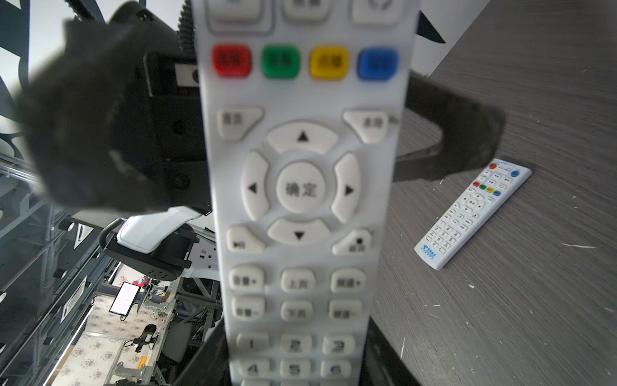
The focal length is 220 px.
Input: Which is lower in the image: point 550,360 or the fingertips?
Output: point 550,360
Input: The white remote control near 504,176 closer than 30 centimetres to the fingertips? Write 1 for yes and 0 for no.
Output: 0
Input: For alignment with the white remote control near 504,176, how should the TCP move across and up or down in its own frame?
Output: right: 31.2 centimetres, down: 3.1 centimetres
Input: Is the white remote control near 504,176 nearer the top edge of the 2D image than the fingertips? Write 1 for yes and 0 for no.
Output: 1
